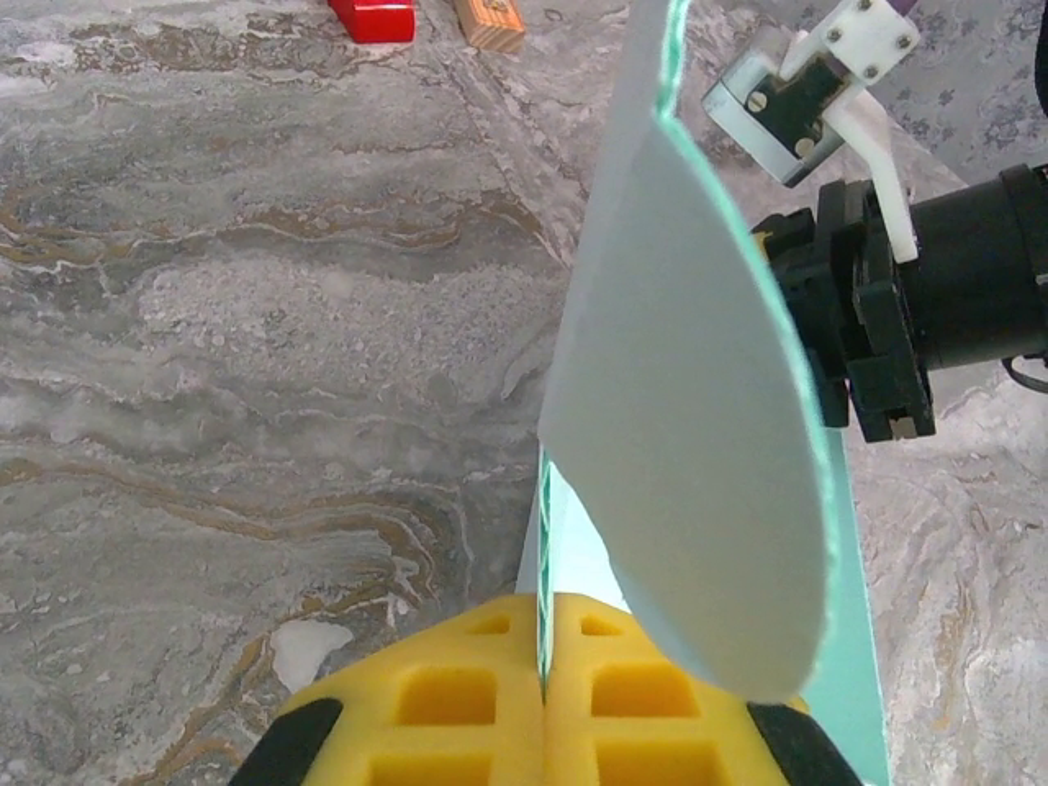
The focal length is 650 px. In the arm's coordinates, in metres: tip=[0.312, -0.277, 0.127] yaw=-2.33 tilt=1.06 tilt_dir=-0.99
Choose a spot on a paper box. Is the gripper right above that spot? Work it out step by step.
Paper box: pixel (688, 410)
Going straight down, the gripper lands at: (541, 635)
Gap right in the image ~ -0.010 m, ignoring height (the point only appears right of the landing spot because of the viewpoint)
Gap up in the image ~ 0.005 m
Image right, in the arm's axes = (cos(yaw), sin(yaw)) = (cos(-2.33), sin(-2.33)) = (-0.688, -0.725)
Image up, in the arm's axes = (-sin(yaw), cos(yaw)) = (0.725, -0.688)
Move = gap right * image right + gap up * image up = -0.010 * (-0.688, -0.725) + 0.005 * (0.725, -0.688) = (0.011, 0.004) m
New position = tip + move = (0.312, -0.277) + (0.011, 0.004) = (0.323, -0.273) m
Distance to move = sqrt(0.011**2 + 0.004**2) = 0.012 m
Lined up (within 0.02 m)? 0.012 < 0.02, so yes
